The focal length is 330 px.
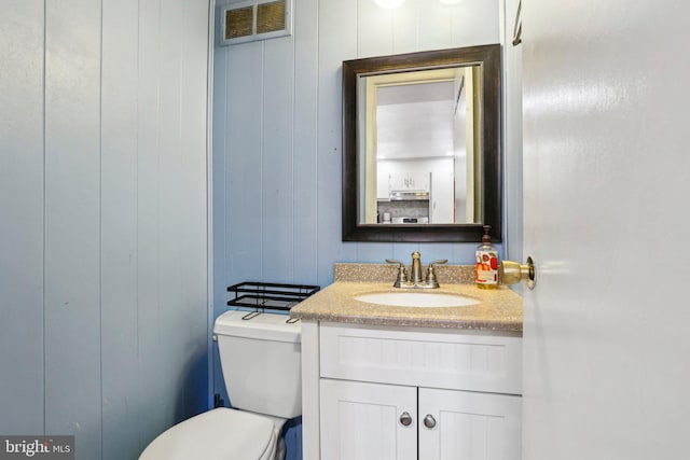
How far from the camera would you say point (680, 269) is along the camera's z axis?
0.77 ft

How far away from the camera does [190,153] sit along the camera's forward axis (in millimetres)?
1412

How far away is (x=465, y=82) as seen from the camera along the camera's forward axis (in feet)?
4.23

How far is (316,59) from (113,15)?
0.72m

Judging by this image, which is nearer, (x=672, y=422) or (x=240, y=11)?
(x=672, y=422)

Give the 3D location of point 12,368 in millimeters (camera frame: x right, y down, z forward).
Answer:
(-809, 338, 801)

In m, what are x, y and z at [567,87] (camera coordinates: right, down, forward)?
(0.30, -0.19, 0.44)

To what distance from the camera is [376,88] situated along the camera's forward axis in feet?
4.48

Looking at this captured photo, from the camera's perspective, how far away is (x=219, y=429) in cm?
104

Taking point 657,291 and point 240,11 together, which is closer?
point 657,291

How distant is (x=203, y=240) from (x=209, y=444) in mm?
831

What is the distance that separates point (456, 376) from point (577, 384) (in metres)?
0.48

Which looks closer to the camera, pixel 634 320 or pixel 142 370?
pixel 634 320

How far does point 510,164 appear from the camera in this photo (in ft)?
3.92

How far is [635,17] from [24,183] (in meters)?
1.19

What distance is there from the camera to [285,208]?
1.46 metres

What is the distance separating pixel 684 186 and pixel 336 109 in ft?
4.26

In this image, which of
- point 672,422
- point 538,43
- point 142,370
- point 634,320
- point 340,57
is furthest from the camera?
point 340,57

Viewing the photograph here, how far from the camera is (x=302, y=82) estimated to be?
1441 millimetres

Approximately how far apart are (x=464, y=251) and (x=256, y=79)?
118 cm

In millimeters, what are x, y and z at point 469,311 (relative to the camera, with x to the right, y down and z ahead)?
(340, 223, 898)

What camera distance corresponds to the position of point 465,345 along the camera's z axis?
2.78 ft

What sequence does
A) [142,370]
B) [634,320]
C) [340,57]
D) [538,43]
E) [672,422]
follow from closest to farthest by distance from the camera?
1. [672,422]
2. [634,320]
3. [538,43]
4. [142,370]
5. [340,57]
